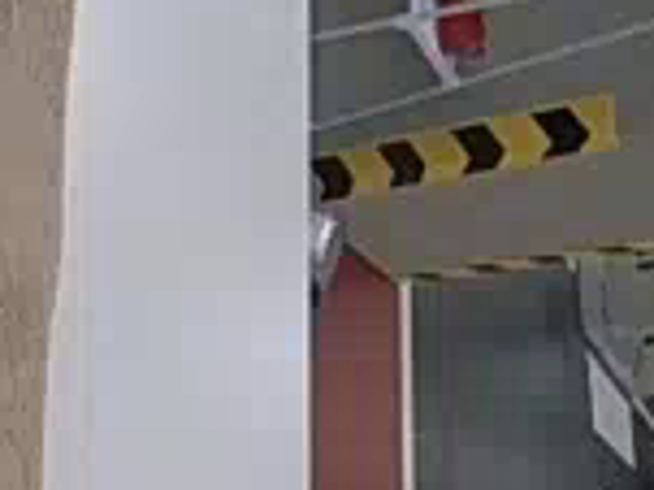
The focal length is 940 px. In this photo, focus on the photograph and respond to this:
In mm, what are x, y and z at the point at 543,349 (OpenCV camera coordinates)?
(1189, 589, 5397)

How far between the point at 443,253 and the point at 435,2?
90.4 centimetres

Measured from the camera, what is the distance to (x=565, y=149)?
2246 mm

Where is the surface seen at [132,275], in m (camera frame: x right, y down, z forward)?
(-0.079, 0.012, 0.376)

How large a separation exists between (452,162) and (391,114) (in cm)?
19.2

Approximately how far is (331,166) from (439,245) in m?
0.53

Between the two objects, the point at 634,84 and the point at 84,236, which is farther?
the point at 634,84

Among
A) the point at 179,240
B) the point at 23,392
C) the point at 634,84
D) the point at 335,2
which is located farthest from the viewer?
the point at 335,2

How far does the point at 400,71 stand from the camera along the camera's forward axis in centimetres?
239.8

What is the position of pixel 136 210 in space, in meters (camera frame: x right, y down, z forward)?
(-0.080, -0.014, 0.388)

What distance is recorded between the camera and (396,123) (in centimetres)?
237.8

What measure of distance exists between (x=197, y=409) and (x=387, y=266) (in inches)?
101.86

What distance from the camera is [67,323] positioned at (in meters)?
0.33

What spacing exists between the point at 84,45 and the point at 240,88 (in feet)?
0.44

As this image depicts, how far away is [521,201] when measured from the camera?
253.4 centimetres

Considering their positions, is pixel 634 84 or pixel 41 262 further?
pixel 634 84

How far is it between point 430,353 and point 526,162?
1331 millimetres

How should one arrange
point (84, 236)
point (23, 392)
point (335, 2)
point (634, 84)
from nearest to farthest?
1. point (23, 392)
2. point (84, 236)
3. point (634, 84)
4. point (335, 2)

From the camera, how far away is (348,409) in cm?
270.3

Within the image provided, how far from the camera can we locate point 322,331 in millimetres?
2602

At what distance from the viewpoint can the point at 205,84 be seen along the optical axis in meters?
0.46

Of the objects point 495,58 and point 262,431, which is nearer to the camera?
point 262,431

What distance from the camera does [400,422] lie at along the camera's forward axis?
10.098 ft
